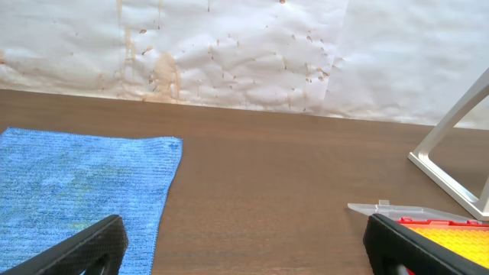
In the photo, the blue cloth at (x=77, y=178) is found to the left of the gripper.
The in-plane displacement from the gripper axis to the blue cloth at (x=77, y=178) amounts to 238mm to the left and 128mm down.
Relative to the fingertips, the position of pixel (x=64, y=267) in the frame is lower.
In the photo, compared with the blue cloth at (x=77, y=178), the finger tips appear lower.
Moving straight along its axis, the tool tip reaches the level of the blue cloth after 195mm.
